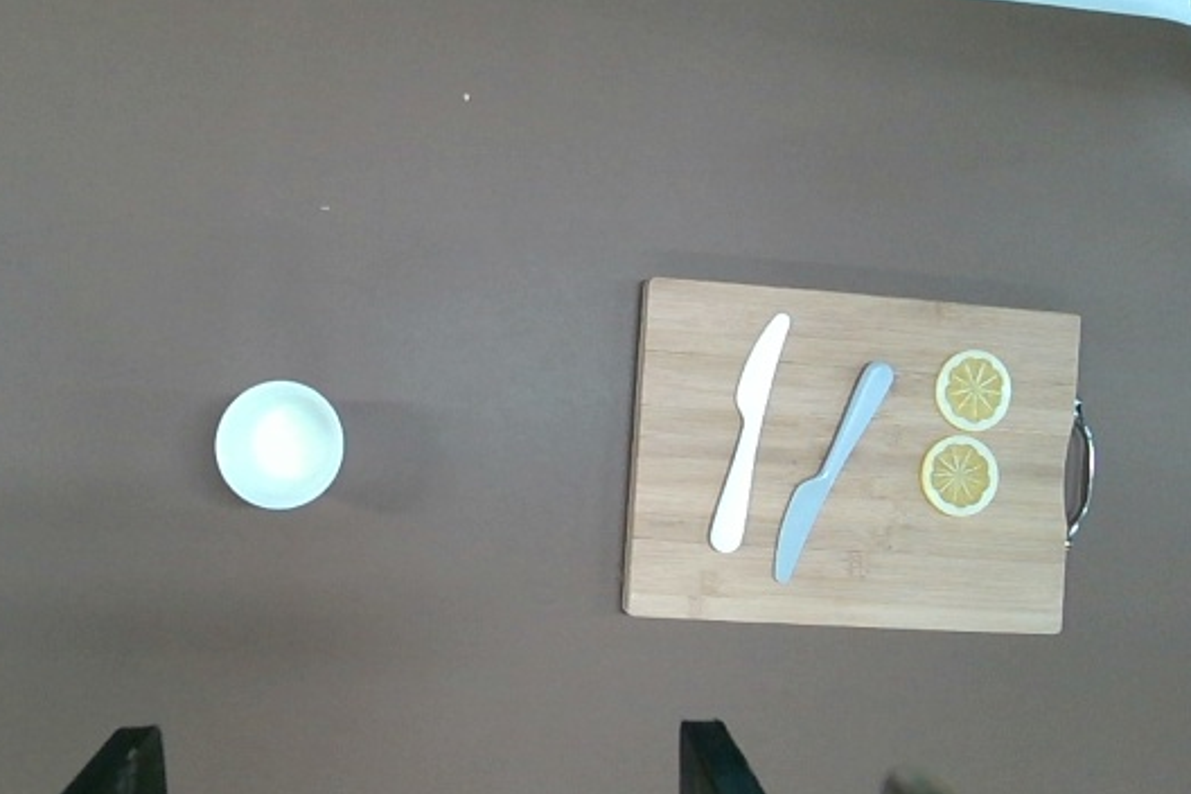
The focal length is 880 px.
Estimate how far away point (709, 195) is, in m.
0.629
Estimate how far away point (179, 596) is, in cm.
59.4
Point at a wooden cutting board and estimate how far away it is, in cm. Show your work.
Position in the image: (896, 562)
Opposite edges: (841, 624), (861, 297)
Size in the image = √((861 − 841)² + (624 − 297)²) = 328 px
True size ≈ 23.7 cm
Depth = focal length × true size ÷ size in the image = 880 × 23.7 ÷ 328 = 63.6 cm
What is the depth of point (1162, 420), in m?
0.659
